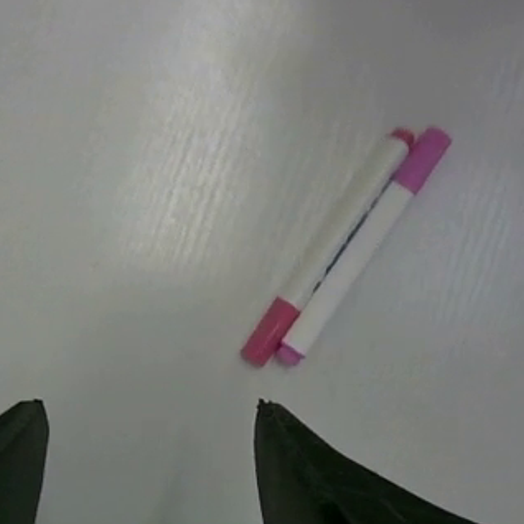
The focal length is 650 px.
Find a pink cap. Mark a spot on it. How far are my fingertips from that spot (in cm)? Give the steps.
Where the fingertips would meet: pixel (145, 419), depth ≈ 14.9 cm
Pink cap: pixel (434, 140), depth ≈ 28.0 cm
Ahead = object depth - fingertip depth = 28.0 - 14.9 = 13.1 cm
Right of the fingertips ≈ 12.0 cm
Down from the fingertips ≈ -10.5 cm
Straight-line distance = √(ahead² + right² + down²) = √(13.1² + 12.0² + (-10.5)²) = 20.6 cm
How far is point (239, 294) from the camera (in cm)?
29.1
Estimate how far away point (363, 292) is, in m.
0.292
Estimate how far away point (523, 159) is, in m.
0.290
